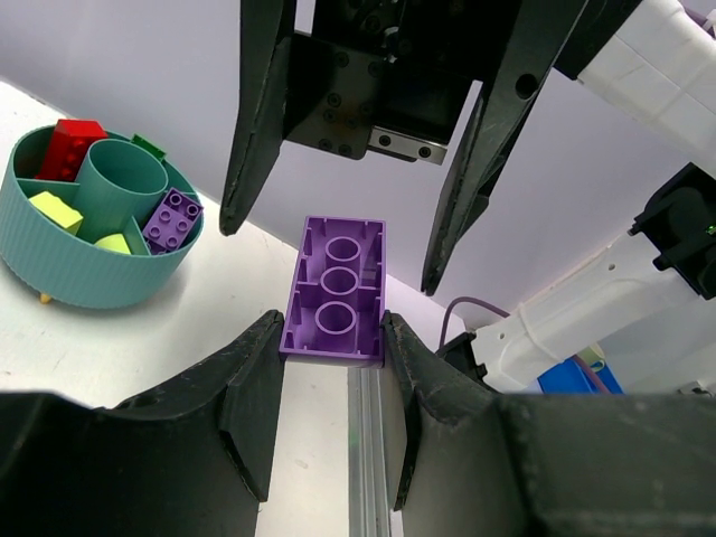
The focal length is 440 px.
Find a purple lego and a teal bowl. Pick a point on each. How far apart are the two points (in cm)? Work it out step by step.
Purple lego: at (337, 304), depth: about 14.6 cm
Teal bowl: at (83, 274), depth: about 33.0 cm
Offset across the image: about 19.8 cm
Depth offset = 33.0 - 14.6 = 18.4 cm
Distance = sqrt(offset across the image^2 + depth offset^2) = sqrt(19.8^2 + 18.4^2) = 27.0 cm
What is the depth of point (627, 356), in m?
0.966
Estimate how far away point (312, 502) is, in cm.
40.5
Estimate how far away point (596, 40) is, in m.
0.235
